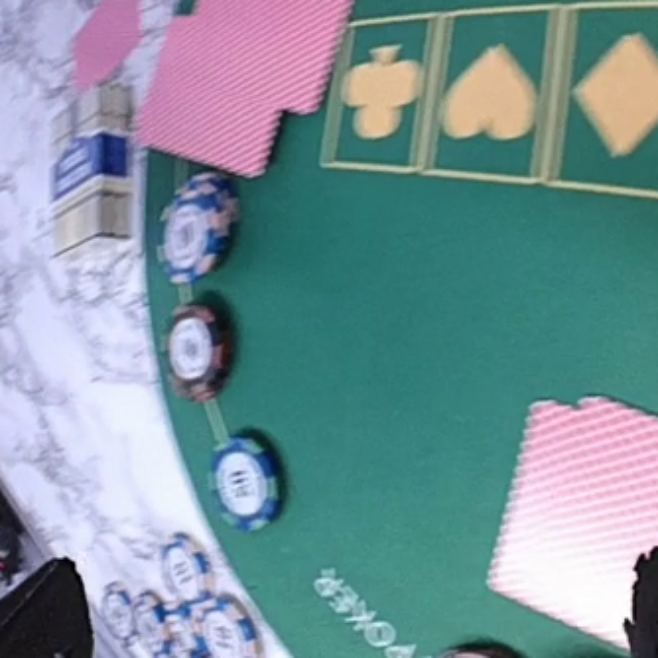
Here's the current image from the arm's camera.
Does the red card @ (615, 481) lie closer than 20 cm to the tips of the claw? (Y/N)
Y
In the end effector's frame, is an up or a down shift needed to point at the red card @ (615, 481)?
down
